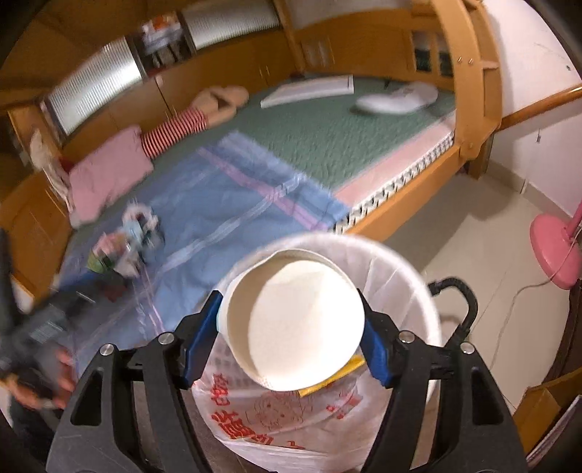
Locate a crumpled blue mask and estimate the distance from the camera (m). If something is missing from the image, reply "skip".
skip

